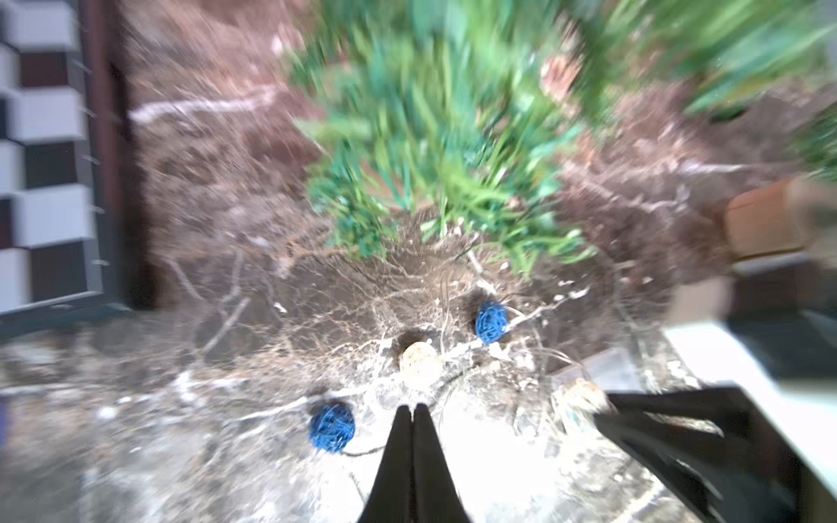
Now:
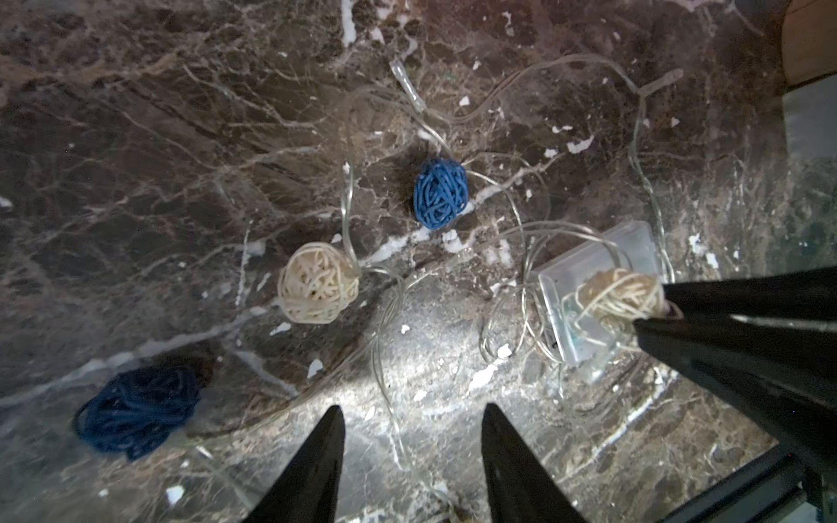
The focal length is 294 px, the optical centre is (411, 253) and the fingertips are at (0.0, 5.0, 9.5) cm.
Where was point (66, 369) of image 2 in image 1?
[290, 400]
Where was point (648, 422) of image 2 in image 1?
[650, 514]
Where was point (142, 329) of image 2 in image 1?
[327, 383]
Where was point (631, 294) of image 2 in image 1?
[585, 393]
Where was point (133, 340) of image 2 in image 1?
[322, 388]
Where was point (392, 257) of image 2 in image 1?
[459, 356]
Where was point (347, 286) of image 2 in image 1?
[436, 371]
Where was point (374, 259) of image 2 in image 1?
[449, 356]
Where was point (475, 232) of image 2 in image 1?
[510, 344]
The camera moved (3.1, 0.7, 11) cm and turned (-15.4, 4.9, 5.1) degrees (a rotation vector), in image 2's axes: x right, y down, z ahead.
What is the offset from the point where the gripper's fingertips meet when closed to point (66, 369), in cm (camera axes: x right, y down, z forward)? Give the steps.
Same point in image 1: (290, 400)
Lens distortion: small
Corrected for the turn = (290, 400) rotated by (15.4, -4.9, -5.1) degrees = (282, 325)
Shift in x = 282 - 66 = 216 px
Pixels from centre = 282 - 411 = -129 px
Depth = (focal length * move right - pixels from centre * move ahead) / shift = (294 * 3.1 - (-129) * 11) / 216 = (911.4 - (-1419)) / 216 = 2330.4 / 216 = 10.8 cm
Right of the camera: about -12.7 cm
Down from the camera: about 4.0 cm
From the fingertips = (right, down, depth) - fingertips = (-12.7, 4.0, 10.8) - (0.0, 5.0, 9.5) = (-12.7, -1.0, 1.3) cm
If I closed now, would that point be between the fingertips? no
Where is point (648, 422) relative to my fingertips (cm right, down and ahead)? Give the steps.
Same point in image 1: (650, 514)
Lens distortion: small
Corrected for the turn = (650, 514) rotated by (15.4, -4.9, -5.1) degrees = (593, 372)
Shift in x = 593 - 648 = -55 px
Pixels from centre = 593 - 411 = 182 px
Depth = (focal length * move right - pixels from centre * move ahead) / shift = (294 * 3.1 - 182 * 11) / (-55) = (911.4 - 2002) / (-55) = -1090.6 / (-55) = 19.8 cm
Right of the camera: about 16.1 cm
Down from the camera: about 10.7 cm
From the fingertips = (right, down, depth) - fingertips = (16.1, 10.7, 19.8) - (0.0, 5.0, 9.5) = (16.1, 5.7, 10.3) cm
If I closed now, would that point be between the fingertips? no
